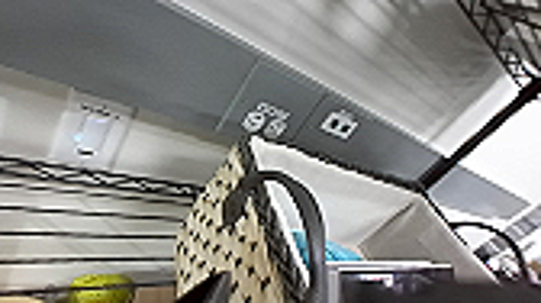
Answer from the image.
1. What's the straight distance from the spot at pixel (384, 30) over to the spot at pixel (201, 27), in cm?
The distance separating the spot at pixel (384, 30) and the spot at pixel (201, 27) is roughly 30.2 cm.
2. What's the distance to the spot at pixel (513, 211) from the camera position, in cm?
The spot at pixel (513, 211) appears at a camera distance of 116.1 cm.
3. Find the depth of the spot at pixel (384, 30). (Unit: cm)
Looking through the camera, the spot at pixel (384, 30) is about 46.3 cm away.
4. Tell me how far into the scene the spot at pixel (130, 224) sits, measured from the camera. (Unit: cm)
The spot at pixel (130, 224) has a depth from the camera of 55.2 cm.
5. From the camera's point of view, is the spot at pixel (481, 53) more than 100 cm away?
Nope.
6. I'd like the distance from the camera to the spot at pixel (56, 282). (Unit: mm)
Along the camera's viewing axis, the spot at pixel (56, 282) is 575 mm out.
